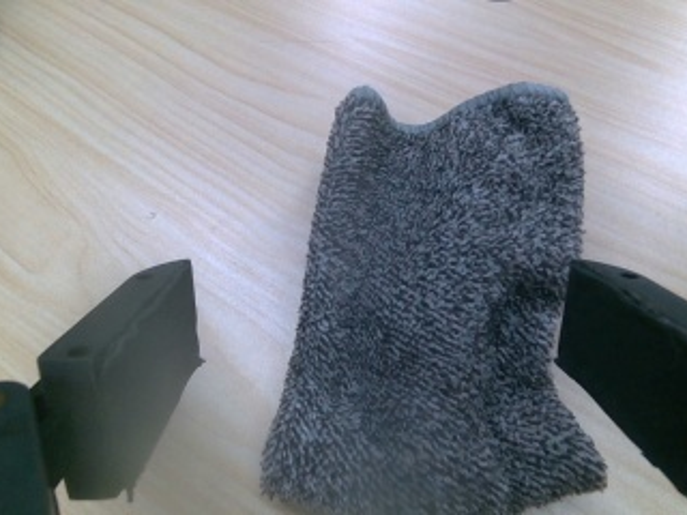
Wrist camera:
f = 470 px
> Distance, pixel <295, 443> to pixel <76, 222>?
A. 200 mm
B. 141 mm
B. 141 mm
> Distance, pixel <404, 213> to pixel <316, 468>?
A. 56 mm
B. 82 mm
B. 82 mm
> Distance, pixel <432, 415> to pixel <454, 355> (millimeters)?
17 mm
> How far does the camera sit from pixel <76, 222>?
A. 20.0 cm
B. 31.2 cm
A. 20.0 cm
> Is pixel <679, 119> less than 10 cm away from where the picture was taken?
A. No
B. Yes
A. No
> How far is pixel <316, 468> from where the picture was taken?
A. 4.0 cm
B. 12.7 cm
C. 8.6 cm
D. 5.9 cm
B. 12.7 cm
